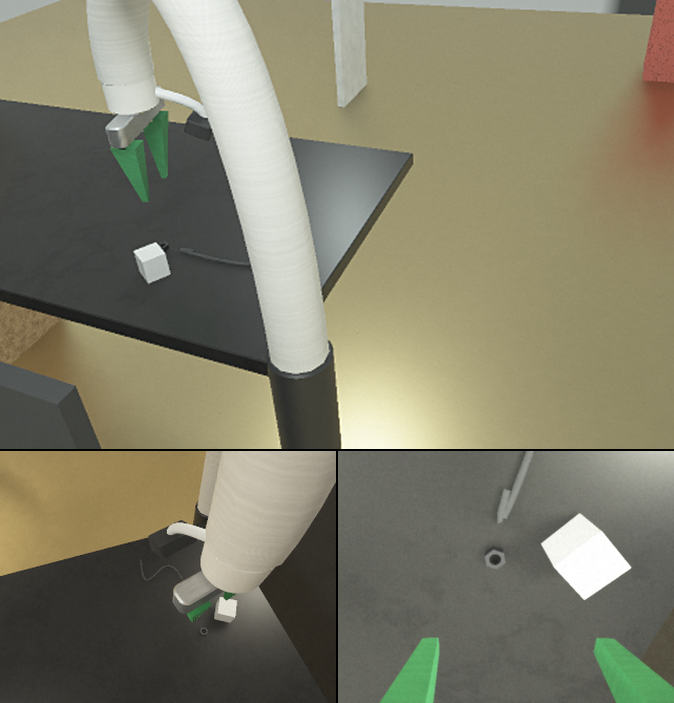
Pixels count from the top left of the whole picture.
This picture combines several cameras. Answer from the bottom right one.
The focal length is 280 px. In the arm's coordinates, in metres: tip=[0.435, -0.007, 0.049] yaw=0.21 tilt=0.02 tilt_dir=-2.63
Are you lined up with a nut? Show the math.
Nut: pixel (495, 563)
Where the gripper would land: (497, 540)
Offset right in the picture ≈ -0.001 m
Offset up in the picture ≈ -0.019 m
Picture right, in the arm's axes = (cos(yaw), sin(yaw)) = (cos(0.21), sin(0.21)) = (0.978, 0.208)
Picture up, in the arm's axes = (-sin(yaw), cos(yaw)) = (-0.208, 0.978)
Move = offset right × picture right + offset up × picture up = -0.001 × (0.978, 0.208) + (-0.019) × (-0.208, 0.978) = (0.003, -0.019) m
Target = tip + move = (0.435, -0.007) + (0.003, -0.019) = (0.438, -0.026) m
Distance to move = √(0.003² + (-0.019)²) = 0.019 m
Lined up (within 0.02 m)? 0.019 < 0.02, so yes
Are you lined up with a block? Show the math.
Block: pixel (584, 556)
Where the gripper would land: (497, 540)
Offset right in the picture ≈ 0.058 m
Offset up in the picture ≈ 0.005 m (measured in the arm's xy plane; from this camera angle, the point appears below the landing spot)
Picture right, in the arm's axes = (cos(yaw), sin(yaw)) = (cos(0.21), sin(0.21)) = (0.978, 0.208)
Picture up, in the arm's axes = (-sin(yaw), cos(yaw)) = (-0.208, 0.978)
Move = offset right × picture right + offset up × picture up = 0.058 × (0.978, 0.208) + 0.005 × (-0.208, 0.978) = (0.056, 0.017) m
Target = tip + move = (0.435, -0.007) + (0.056, 0.017) = (0.491, 0.010) m
Distance to move = √(0.056² + 0.017²) = 0.059 m
Lined up (within 0.02 m)? 0.059 ≥ 0.02, so no
